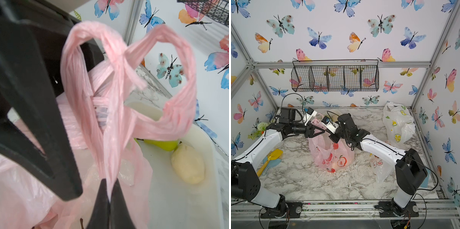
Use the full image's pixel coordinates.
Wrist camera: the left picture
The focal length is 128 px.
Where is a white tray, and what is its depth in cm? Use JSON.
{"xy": [180, 197], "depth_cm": 30.4}
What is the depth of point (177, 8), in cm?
42.3
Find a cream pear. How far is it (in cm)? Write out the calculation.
Position in the image: (187, 166)
Edges: (179, 176), (199, 152)
Span in pixels = sqrt((199 - 179)^2 + (176 - 152)^2) = 31 px
True span ≈ 7.2 cm
Depth = focal length * true span / span in pixels = 128 * 7.2 / 31 = 29.7 cm
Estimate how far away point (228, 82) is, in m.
0.362
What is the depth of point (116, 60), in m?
0.075
